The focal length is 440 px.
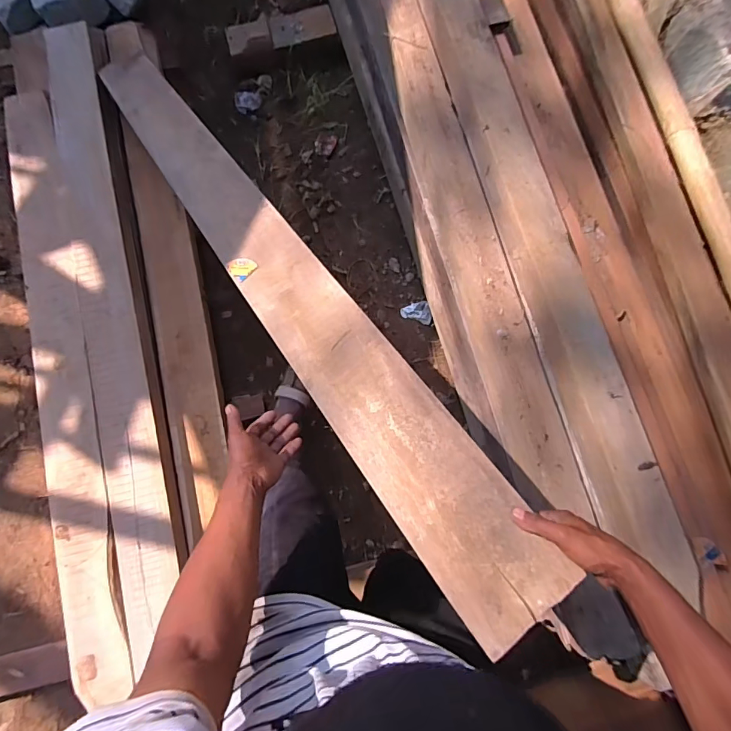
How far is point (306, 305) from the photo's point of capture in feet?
2.513

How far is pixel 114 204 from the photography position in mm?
1202

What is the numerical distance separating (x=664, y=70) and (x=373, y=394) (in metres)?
1.053

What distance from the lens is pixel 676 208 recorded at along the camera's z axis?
3.256 feet

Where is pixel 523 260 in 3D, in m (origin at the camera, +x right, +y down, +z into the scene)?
(0.348, -0.232, 0.986)

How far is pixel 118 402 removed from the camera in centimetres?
111.7

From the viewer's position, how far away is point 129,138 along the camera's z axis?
1272 millimetres

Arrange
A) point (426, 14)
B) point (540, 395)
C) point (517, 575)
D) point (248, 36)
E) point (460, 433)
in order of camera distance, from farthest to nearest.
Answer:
point (248, 36) > point (426, 14) > point (540, 395) > point (460, 433) > point (517, 575)

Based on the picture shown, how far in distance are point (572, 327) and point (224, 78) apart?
1366 millimetres

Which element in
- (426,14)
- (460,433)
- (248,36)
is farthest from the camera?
(248,36)

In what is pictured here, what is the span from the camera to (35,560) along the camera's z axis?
1190 millimetres

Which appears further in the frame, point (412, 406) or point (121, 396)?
point (121, 396)

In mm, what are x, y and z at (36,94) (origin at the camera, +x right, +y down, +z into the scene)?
(-960, -792, 1254)

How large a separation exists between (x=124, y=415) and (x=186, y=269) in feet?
1.451

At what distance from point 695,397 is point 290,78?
149.3cm

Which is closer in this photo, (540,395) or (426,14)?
(540,395)

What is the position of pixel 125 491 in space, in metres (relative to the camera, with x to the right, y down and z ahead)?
(-0.604, 0.317, 1.085)

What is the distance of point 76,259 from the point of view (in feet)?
3.863

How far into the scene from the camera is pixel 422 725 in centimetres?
24.9

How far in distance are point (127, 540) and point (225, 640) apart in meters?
0.809

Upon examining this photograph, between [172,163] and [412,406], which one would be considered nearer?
[412,406]

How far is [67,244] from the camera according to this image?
3.897ft

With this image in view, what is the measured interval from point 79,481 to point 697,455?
4.785ft
